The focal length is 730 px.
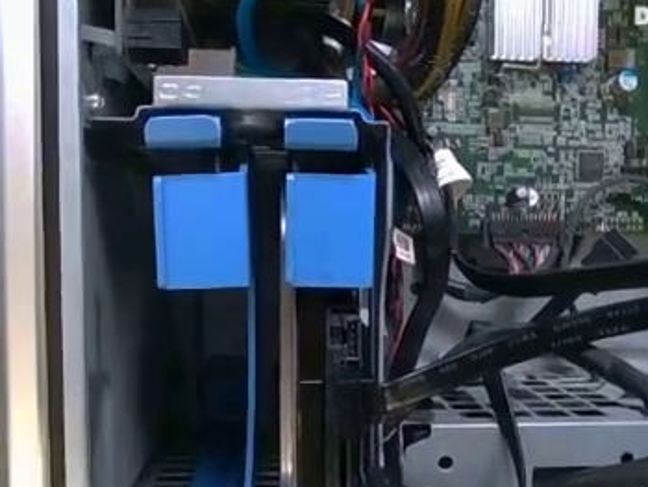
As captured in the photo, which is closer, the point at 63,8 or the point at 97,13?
the point at 63,8

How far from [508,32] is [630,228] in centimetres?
9.9

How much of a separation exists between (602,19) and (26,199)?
0.844 feet

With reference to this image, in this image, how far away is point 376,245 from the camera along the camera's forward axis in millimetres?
174

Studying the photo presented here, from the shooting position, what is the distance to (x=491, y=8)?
0.305 m

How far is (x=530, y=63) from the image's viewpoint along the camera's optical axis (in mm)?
308

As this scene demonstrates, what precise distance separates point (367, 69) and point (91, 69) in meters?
0.089

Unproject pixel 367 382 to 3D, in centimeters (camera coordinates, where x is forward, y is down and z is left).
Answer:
(17.6, 3.4, -1.1)

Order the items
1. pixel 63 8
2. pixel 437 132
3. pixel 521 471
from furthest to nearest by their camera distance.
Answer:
pixel 437 132, pixel 521 471, pixel 63 8

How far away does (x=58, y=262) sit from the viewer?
0.505 ft

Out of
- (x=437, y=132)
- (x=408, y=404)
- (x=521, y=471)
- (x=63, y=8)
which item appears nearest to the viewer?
(x=63, y=8)

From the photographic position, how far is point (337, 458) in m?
0.174

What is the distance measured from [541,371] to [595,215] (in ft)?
0.233

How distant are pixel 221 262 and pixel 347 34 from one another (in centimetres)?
9.6

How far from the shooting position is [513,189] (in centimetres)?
30.7

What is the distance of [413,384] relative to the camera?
0.568 ft

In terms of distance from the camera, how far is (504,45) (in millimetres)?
305

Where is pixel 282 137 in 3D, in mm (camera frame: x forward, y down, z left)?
(172, -24, 10)

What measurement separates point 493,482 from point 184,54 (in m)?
0.159

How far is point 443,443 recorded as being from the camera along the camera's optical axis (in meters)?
0.230

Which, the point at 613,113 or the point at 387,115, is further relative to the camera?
the point at 613,113

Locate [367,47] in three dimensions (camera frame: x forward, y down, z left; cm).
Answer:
(22.6, -5.9, -1.3)

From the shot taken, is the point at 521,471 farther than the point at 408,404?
Yes
